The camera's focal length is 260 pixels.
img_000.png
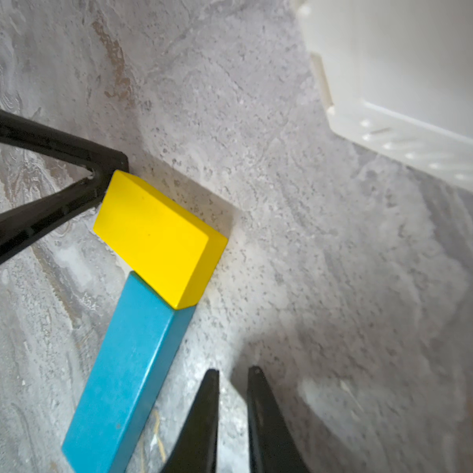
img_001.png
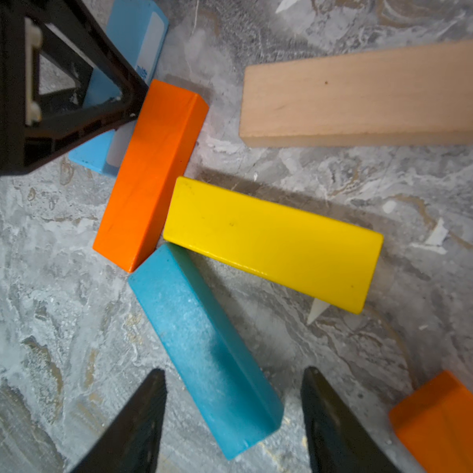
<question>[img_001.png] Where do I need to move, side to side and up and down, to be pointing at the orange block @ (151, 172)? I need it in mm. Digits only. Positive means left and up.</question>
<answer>[43, 54]</answer>
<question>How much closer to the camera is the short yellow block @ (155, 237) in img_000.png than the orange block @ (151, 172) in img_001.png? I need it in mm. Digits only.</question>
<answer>28</answer>
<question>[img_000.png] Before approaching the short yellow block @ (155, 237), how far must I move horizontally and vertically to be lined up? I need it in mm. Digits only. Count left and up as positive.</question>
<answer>[32, 40]</answer>
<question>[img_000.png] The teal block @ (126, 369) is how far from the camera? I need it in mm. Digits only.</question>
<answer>107</answer>
